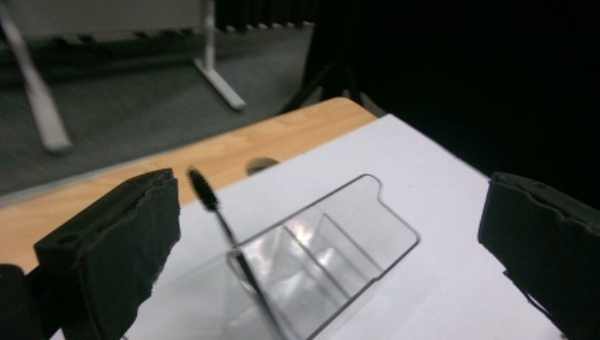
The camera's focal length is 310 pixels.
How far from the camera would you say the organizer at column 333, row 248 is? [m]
0.219

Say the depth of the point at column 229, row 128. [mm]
1390

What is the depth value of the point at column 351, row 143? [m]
0.431

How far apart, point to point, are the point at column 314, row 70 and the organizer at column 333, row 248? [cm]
131.9

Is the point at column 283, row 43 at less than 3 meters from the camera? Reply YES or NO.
YES

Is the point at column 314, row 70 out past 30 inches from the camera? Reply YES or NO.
YES

